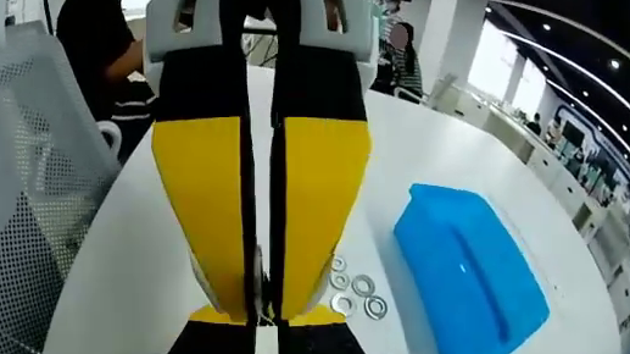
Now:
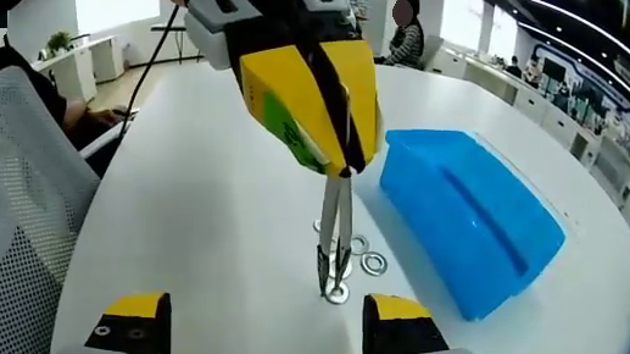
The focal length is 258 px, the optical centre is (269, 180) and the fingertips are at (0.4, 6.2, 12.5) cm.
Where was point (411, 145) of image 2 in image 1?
[429, 200]
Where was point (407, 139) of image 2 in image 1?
[428, 194]
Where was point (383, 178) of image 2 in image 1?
[397, 227]
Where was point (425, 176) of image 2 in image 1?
[436, 231]
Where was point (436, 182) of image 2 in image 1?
[445, 239]
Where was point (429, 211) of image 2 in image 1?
[434, 268]
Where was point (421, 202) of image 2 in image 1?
[427, 255]
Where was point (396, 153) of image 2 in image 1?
[415, 205]
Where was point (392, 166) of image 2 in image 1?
[409, 217]
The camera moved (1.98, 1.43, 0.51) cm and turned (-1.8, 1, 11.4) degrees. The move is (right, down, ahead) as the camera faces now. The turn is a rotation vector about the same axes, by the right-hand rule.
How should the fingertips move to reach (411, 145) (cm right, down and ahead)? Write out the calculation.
Match in image 1: (429, 200)
Lens distortion: too large to triangulate
Estimated depth ≈ 21.2 cm
Right of the camera ≈ 13.1 cm
Down from the camera ≈ -3.2 cm
Offset = (right, down, depth) - fingertips = (13.1, -3.2, 21.2) - (0.4, 6.2, 12.5) = (12.7, -9.4, 8.7) cm
Between the fingers? no
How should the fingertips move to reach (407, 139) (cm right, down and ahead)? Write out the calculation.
Match in image 1: (428, 194)
Lens distortion: too large to triangulate
Estimated depth ≈ 20.7 cm
Right of the camera ≈ 12.4 cm
Down from the camera ≈ -3.7 cm
Offset = (right, down, depth) - fingertips = (12.4, -3.7, 20.7) - (0.4, 6.2, 12.5) = (12.0, -9.9, 8.2) cm
Between the fingers? no
